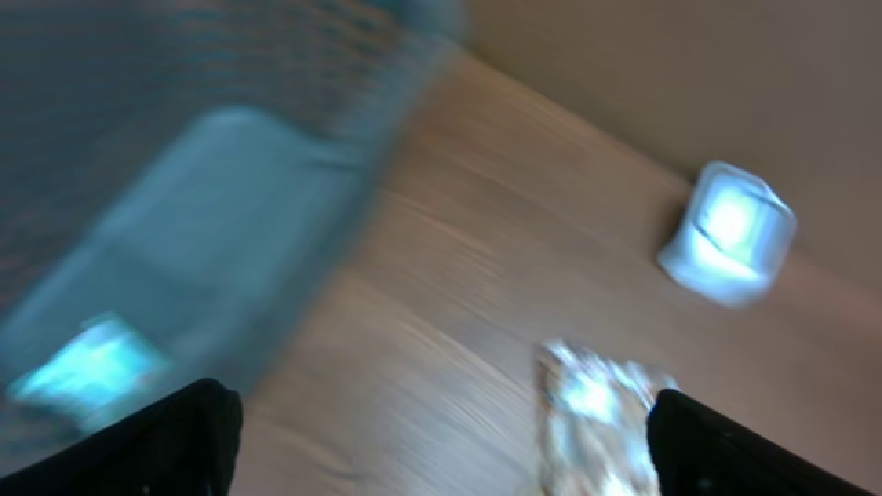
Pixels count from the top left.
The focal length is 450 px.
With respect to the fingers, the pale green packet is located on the left.
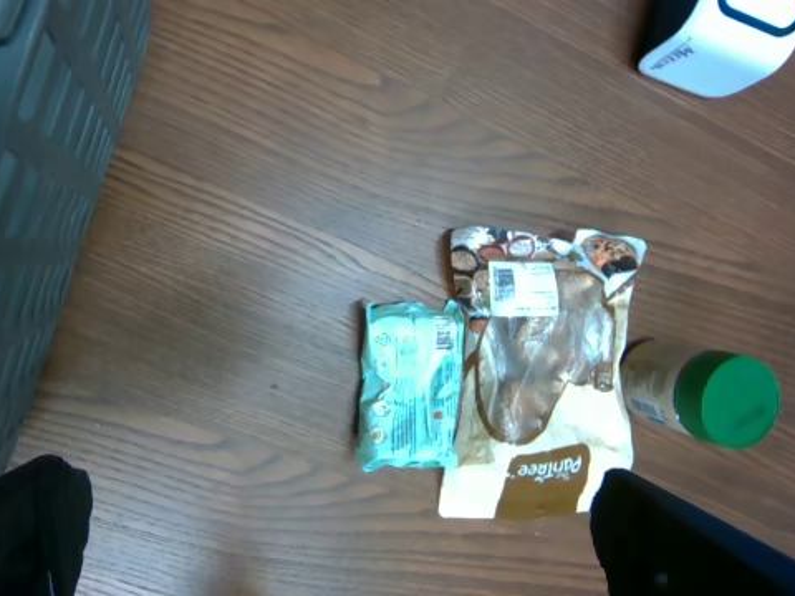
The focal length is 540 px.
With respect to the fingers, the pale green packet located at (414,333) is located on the right.
